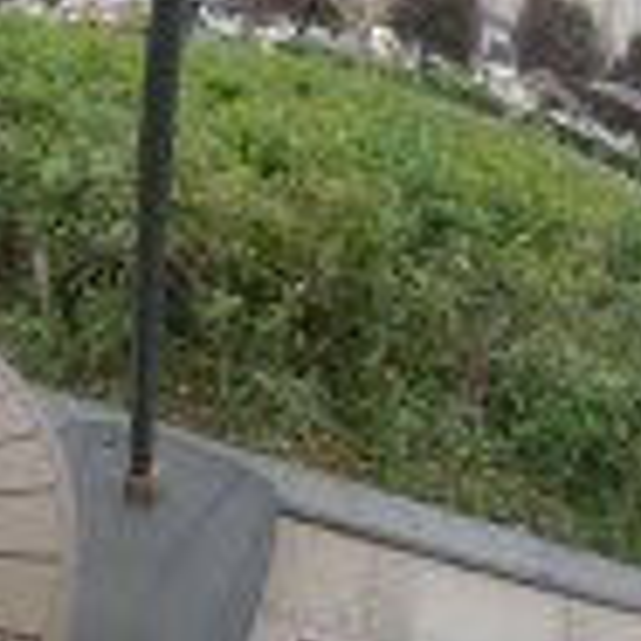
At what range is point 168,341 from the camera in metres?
1.799

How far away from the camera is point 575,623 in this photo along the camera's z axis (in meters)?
1.556

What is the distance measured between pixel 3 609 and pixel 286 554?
1244 mm

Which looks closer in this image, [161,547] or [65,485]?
[65,485]

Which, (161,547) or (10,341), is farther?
(10,341)

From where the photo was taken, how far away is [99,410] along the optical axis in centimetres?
178.2

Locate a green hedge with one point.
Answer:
(354, 210)

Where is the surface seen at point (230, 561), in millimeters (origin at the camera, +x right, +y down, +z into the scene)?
(-185, 532, 1255)

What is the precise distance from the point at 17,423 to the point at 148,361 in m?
0.591

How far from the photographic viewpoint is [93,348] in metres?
1.796

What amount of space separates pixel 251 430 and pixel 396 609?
0.701 m

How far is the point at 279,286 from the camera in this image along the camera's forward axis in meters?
1.771

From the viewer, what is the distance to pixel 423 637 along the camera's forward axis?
138.7 cm

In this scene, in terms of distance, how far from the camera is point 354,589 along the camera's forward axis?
4.826ft

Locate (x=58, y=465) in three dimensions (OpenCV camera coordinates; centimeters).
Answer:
(-23.0, 12.6, 48.8)

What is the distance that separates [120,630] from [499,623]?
104.9 cm

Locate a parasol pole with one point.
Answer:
(168, 141)

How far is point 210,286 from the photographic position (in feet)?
5.729

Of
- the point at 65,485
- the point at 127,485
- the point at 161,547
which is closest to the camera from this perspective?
the point at 65,485
